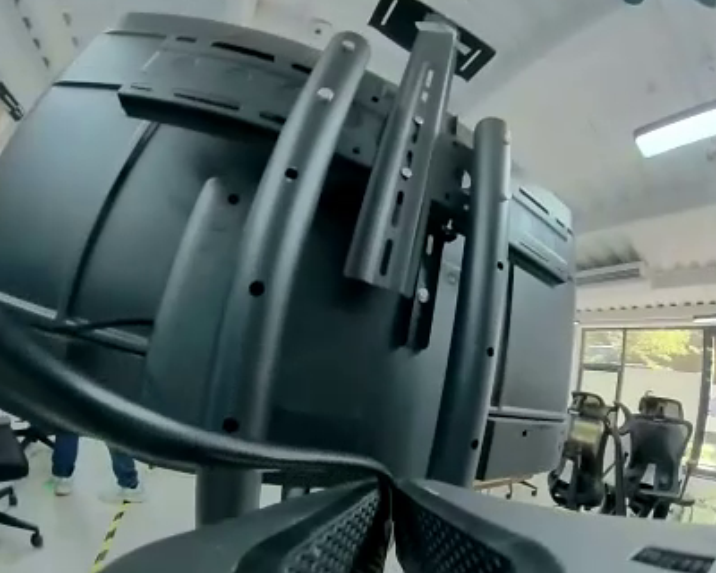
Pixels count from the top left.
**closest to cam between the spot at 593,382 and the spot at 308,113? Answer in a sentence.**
Of the spot at 308,113 and the spot at 593,382, the one nearer the lens is the spot at 308,113.

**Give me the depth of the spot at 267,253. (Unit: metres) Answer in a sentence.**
The spot at 267,253 has a depth from the camera of 0.19 m.

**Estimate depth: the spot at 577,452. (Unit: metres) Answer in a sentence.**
The spot at 577,452 has a depth from the camera of 1.24 m.

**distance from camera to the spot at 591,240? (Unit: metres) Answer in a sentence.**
The camera depth at the spot at 591,240 is 2.56 m.

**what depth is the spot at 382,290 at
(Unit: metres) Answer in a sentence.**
The spot at 382,290 lies at roughly 0.32 m from the camera.

